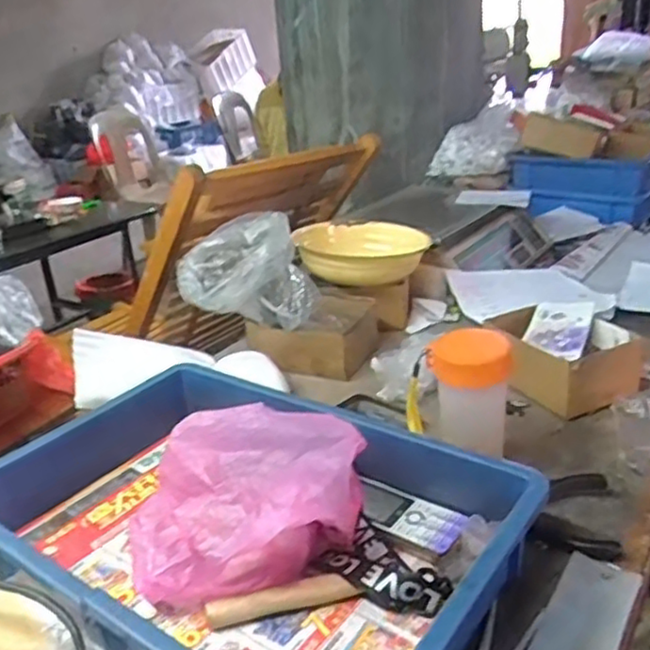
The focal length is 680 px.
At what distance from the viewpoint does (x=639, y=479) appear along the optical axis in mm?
642

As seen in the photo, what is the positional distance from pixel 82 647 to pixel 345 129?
1269 millimetres

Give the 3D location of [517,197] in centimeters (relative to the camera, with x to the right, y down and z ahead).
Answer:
(35.4, -23.5, 125.5)

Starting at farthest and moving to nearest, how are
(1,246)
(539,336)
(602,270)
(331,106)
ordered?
(1,246), (331,106), (602,270), (539,336)

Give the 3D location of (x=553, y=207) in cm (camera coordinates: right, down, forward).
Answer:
(47.4, -24.3, 141.5)

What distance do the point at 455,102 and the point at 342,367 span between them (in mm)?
864

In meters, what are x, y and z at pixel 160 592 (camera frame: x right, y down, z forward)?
(-0.123, 0.200, 0.510)

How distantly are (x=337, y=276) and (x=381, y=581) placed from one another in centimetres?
54.0

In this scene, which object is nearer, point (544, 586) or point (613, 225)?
point (544, 586)

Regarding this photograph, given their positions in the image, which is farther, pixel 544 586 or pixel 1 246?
pixel 1 246

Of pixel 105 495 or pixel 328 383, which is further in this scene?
pixel 328 383

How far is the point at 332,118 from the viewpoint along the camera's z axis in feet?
5.052

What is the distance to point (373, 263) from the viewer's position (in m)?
0.974

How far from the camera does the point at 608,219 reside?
1.376 m

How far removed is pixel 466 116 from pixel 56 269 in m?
1.797

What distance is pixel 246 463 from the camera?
0.551m

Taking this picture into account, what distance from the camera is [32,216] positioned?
2.250m

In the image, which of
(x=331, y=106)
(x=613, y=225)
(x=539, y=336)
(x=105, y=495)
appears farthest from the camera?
(x=331, y=106)

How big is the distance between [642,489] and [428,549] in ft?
0.750

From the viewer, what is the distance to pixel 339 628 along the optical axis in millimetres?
507

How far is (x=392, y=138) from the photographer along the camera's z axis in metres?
1.523

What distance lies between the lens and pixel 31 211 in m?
2.247

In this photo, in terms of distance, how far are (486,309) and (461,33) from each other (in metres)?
0.747
